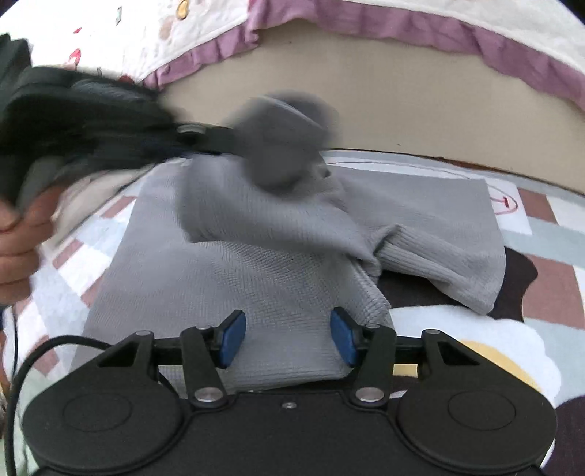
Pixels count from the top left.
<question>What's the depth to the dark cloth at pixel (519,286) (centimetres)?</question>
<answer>15.0 centimetres.</answer>
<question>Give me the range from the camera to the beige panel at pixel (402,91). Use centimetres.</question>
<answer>27.6 centimetres.</answer>
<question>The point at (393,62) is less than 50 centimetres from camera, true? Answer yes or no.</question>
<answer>Yes.</answer>
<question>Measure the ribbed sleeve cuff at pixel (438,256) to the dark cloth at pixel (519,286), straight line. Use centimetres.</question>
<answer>7.7 centimetres.</answer>
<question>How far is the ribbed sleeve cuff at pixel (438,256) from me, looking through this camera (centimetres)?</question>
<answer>16.3 centimetres.</answer>
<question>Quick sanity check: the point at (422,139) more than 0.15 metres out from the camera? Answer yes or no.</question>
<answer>Yes.</answer>
